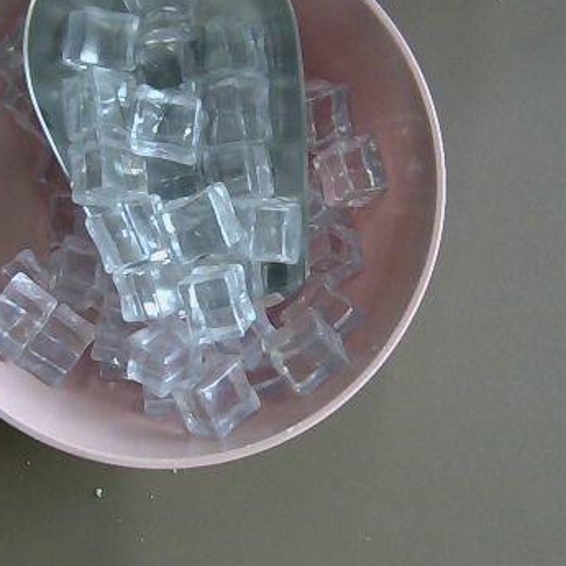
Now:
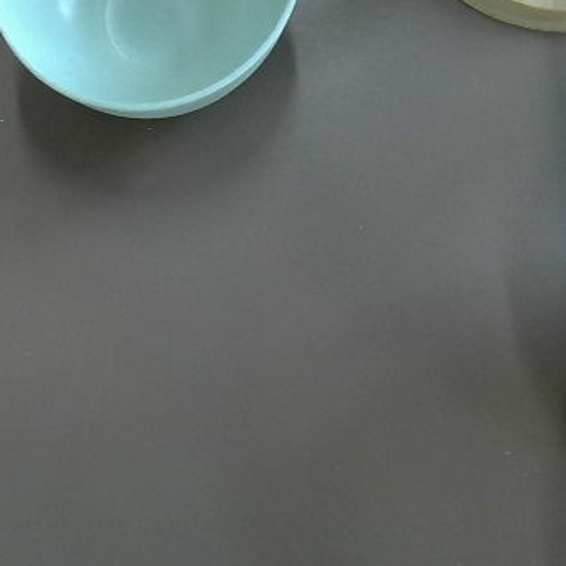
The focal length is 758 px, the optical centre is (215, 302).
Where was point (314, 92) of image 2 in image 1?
out of view
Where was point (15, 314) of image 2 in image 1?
out of view
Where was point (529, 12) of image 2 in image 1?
out of view
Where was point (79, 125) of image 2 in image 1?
out of view
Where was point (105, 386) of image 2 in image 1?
out of view
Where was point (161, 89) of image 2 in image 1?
out of view
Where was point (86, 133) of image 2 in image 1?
out of view
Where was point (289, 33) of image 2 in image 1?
out of view
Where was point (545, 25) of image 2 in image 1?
out of view
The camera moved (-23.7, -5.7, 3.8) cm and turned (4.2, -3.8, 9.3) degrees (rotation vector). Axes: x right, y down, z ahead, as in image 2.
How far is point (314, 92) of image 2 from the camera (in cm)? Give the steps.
Same point in image 1: out of view, so can't triangulate
Estimated depth: about 36.0 cm
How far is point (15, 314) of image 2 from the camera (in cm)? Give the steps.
Same point in image 1: out of view, so can't triangulate
Estimated depth: about 36.2 cm
